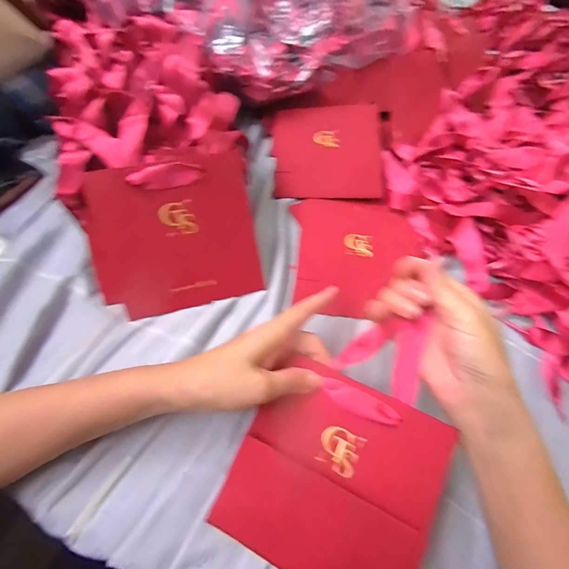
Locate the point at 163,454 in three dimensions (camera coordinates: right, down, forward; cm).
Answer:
(-9.8, 13.8, 24.9)

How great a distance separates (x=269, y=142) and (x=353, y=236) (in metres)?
0.207

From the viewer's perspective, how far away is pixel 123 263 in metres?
0.304

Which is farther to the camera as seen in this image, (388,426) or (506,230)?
(506,230)

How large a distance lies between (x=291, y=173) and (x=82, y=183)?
0.241 meters

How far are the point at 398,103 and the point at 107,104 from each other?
362 millimetres

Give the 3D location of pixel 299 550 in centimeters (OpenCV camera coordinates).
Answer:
(1.0, 18.4, 21.2)

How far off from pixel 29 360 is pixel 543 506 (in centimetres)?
40.4

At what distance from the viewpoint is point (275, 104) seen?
464 millimetres

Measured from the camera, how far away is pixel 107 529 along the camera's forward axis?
0.224 m

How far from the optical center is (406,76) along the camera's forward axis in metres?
0.416

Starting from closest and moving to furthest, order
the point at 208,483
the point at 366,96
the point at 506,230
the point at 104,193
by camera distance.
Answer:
the point at 208,483 → the point at 104,193 → the point at 506,230 → the point at 366,96

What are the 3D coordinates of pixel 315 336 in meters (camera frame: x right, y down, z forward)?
(0.026, 0.044, 0.262)

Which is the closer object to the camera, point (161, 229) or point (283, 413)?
point (283, 413)

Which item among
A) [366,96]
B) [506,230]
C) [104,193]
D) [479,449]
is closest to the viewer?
[479,449]

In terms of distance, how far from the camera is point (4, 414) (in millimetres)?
204

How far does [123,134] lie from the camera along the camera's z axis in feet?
0.938

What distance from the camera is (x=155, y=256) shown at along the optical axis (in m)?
0.299

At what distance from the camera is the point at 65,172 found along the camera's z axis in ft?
0.886

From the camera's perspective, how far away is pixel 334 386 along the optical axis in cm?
24.4

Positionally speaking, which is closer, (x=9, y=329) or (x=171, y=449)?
(x=171, y=449)

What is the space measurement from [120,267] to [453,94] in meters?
0.473

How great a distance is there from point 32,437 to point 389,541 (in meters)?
0.246
